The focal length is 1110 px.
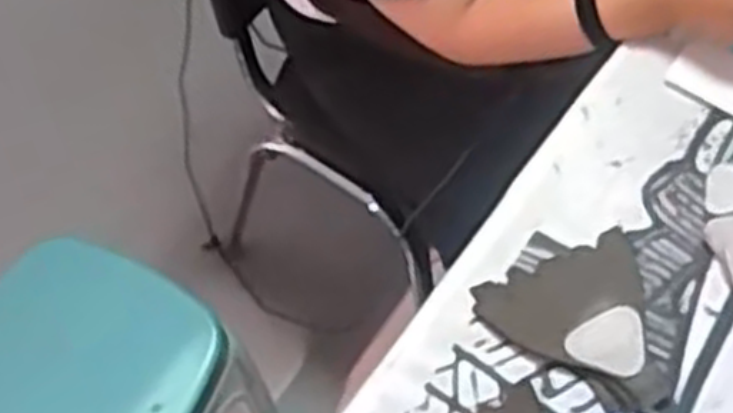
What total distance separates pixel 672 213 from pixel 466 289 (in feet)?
0.680

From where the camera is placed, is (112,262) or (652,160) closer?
(652,160)

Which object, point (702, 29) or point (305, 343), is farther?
point (305, 343)

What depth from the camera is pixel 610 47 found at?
1.092 metres

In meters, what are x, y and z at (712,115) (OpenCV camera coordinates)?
(0.325, -0.086, 1.040)

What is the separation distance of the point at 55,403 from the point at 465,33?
1.921ft

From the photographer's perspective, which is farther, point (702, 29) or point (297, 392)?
point (297, 392)

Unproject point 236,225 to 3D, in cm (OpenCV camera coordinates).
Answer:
(-20.5, 2.9, 175.8)

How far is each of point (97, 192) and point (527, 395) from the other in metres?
1.207

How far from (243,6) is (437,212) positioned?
348 millimetres

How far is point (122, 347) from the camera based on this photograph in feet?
4.034

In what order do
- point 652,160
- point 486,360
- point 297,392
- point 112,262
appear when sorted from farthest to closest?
point 297,392 → point 112,262 → point 652,160 → point 486,360

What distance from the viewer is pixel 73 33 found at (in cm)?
201.1

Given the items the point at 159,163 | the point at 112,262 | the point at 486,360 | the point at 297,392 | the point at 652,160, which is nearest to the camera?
the point at 486,360

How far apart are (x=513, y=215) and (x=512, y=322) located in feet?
0.316

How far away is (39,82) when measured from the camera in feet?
6.564

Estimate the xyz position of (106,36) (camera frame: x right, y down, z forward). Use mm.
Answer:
(-460, -301, 1983)

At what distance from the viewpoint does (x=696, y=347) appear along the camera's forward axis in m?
0.933

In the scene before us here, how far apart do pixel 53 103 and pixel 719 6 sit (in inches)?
51.36

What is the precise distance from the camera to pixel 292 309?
175.4 cm

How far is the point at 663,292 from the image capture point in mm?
955

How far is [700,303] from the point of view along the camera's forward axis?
37.39 inches

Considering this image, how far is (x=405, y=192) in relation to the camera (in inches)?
53.07
